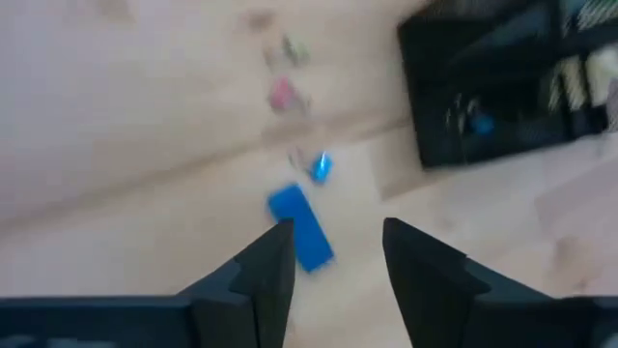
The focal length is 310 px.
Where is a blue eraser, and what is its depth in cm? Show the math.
Location: (288, 204)
Opposite edges: (280, 189), (321, 265)
Span in pixels = sqrt((321 - 280)^2 + (265 - 189)^2) = 86 px
Physical span ≈ 5.2 cm
Depth = focal length * physical span / span in pixels = 310 * 5.2 / 86 = 18.7 cm
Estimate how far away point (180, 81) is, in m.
0.17
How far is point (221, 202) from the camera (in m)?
0.17
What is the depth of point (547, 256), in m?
0.26
